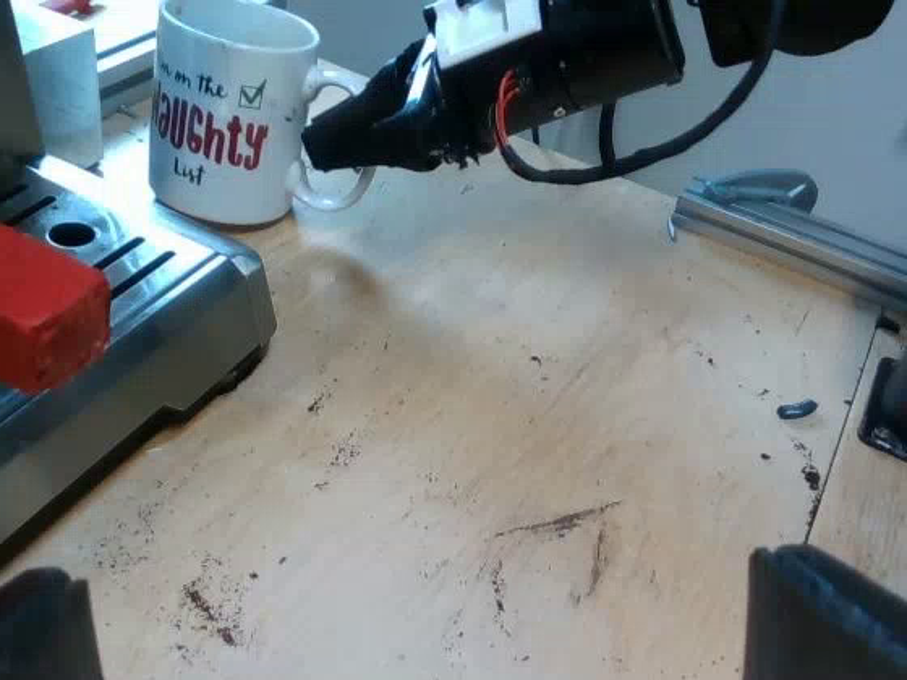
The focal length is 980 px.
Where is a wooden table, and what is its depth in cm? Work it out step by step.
Location: (519, 437)
Edges: (119, 469), (826, 469)
Span in pixels = 826 - 119 = 707 px
Physical span ≈ 32.0 cm
Distance from the camera = focal length × physical span / span in pixels = 980 × 32.0 / 707 = 44.4 cm
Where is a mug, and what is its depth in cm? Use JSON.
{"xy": [219, 114], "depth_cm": 48.1}
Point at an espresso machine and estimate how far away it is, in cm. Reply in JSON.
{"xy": [177, 310], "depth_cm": 38.8}
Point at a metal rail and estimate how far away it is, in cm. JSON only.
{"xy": [796, 235], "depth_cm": 58.9}
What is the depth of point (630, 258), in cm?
57.9
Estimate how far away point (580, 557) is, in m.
0.40
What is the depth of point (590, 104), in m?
0.43
